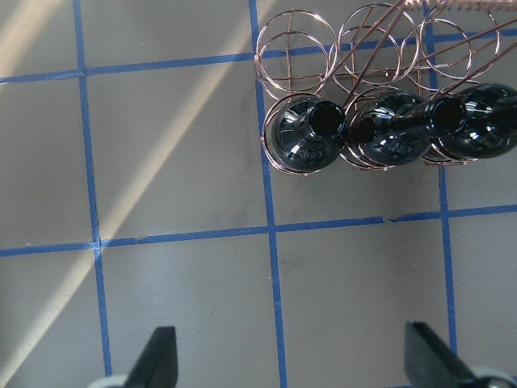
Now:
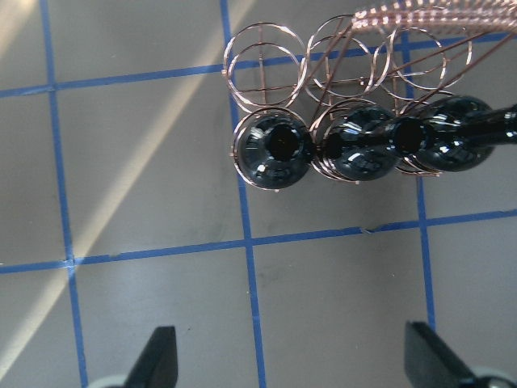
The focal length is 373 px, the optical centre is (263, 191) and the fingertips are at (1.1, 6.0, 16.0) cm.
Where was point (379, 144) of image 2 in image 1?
[416, 126]
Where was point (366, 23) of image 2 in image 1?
[411, 1]
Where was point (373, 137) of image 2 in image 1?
[406, 121]
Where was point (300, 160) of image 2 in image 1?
[334, 143]
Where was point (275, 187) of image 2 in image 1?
[304, 171]
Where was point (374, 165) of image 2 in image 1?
[406, 149]
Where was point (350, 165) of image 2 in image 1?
[381, 149]
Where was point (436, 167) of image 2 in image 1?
[465, 154]
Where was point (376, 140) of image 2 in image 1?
[410, 123]
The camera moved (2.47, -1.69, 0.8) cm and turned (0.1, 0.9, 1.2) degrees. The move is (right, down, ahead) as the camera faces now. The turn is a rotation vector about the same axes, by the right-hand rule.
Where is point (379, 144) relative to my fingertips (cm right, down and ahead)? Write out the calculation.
Same point in image 1: (416, 126)
Lens distortion: small
Without the rotation = (416, 126) rotated by (-0.1, -0.9, -1.2) degrees = (408, 124)
Disparity in x = 408 - 379 = 29 px
Pixels from centre = 408 - 263 = 145 px
Depth = (focal length * move right - pixels from centre * move ahead) / disparity = (373 * 2.47 - 145 * 0.8) / 29 = (921.31 - 116) / 29 = 805.31 / 29 = 27.8 cm
Right of the camera = (x - centre x) * depth / focal length = (379 - 263) * 27.8 / 373 = 8.6 cm
Down from the camera = (y - centre y) * depth / focal length = (144 - 191) * 27.8 / 373 = -3.5 cm
From the fingertips = (right, down, depth) - fingertips = (8.6, -3.5, 27.8) - (1.1, 6.0, 16.0) = (7.5, -9.5, 11.8) cm
Between the fingers? no
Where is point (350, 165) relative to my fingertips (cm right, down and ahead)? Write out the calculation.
Same point in image 1: (381, 149)
Lens distortion: small
Without the rotation = (381, 149) rotated by (-0.1, -0.9, -1.2) degrees = (374, 147)
Disparity in x = 374 - 350 = 24 px
Pixels from centre = 374 - 263 = 111 px
Depth = (focal length * move right - pixels from centre * move ahead) / disparity = (373 * 2.47 - 111 * 0.8) / 24 = (921.31 - 88.8) / 24 = 832.51 / 24 = 34.7 cm
Right of the camera = (x - centre x) * depth / focal length = (350 - 263) * 34.7 / 373 = 8.1 cm
Down from the camera = (y - centre y) * depth / focal length = (165 - 191) * 34.7 / 373 = -2.4 cm
From the fingertips = (right, down, depth) - fingertips = (8.1, -2.4, 34.7) - (1.1, 6.0, 16.0) = (7.0, -8.4, 18.7) cm
Between the fingers? no
